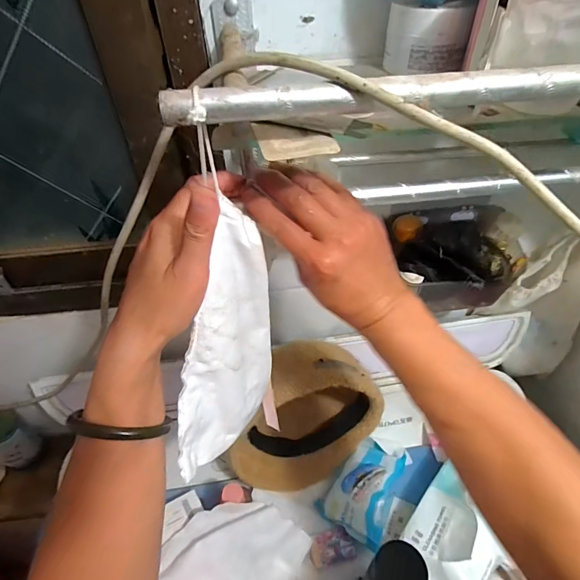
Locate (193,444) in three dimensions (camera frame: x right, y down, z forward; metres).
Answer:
(-0.083, 0.133, 0.320)

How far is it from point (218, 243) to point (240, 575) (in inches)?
17.56

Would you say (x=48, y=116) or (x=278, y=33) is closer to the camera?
(x=278, y=33)

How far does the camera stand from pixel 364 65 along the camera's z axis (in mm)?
365

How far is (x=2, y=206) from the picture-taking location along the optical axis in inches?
17.62

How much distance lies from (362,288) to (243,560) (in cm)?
41.4

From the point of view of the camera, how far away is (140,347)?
0.24 meters

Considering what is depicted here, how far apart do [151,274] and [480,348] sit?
2.051ft

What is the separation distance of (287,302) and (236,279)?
0.30 m

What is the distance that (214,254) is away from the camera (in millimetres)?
261

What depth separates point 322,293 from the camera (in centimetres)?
28.6

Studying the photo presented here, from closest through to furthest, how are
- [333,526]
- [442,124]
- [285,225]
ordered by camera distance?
[442,124] → [285,225] → [333,526]

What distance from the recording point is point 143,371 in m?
0.25

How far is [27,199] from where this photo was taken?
452mm

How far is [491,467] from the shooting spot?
246 millimetres

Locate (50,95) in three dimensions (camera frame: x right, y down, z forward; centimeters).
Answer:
(-25.1, -20.3, 38.8)

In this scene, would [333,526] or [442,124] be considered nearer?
[442,124]

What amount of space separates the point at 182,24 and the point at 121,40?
0.07m

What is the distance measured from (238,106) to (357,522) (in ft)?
1.78

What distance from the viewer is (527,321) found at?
2.142 feet

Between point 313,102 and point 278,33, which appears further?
point 278,33

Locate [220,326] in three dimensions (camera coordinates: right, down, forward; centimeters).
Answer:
(-5.4, 2.9, 28.9)

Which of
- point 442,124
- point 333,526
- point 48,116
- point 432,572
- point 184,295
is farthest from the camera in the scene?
point 333,526
